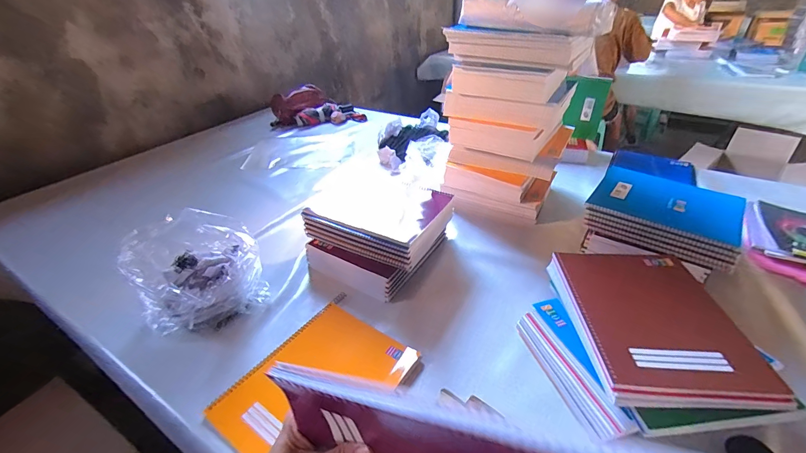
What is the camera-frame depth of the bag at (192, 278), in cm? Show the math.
Opposite edges: (138, 295), (258, 244)
True size across the line of sight ≈ 23.5 cm
Size in pixels = sqrt((258 - 138)^2 + (295 - 244)^2) = 130 px
Focal length ≈ 360 px
Distance = focal length * true size / size in pixels = 360 * 23.5 / 130 = 65.1 cm
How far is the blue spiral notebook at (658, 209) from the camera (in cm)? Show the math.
Opposite edges: (597, 185), (742, 225)
True size across the line of sight ≈ 31.0 cm
Size in pixels = sqrt((742 - 597)^2 + (225 - 185)^2) = 150 px
Distance = focal length * true size / size in pixels = 360 * 31.0 / 150 = 74.4 cm
